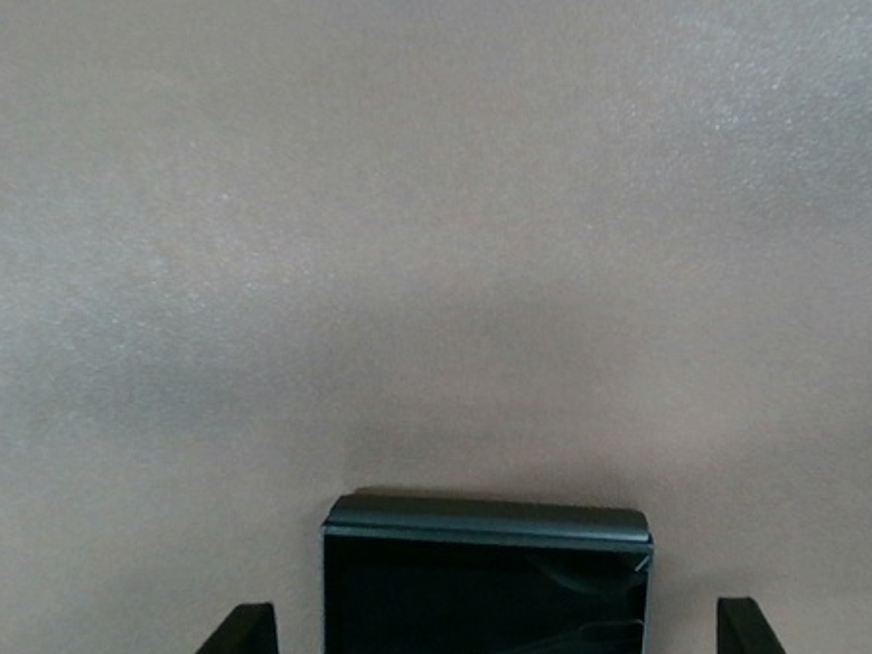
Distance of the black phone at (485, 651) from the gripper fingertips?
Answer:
8 mm
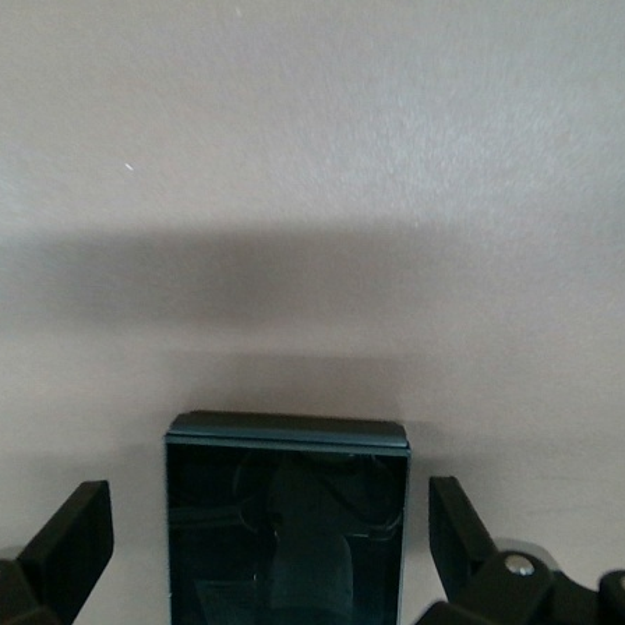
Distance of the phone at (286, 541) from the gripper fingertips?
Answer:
16 mm
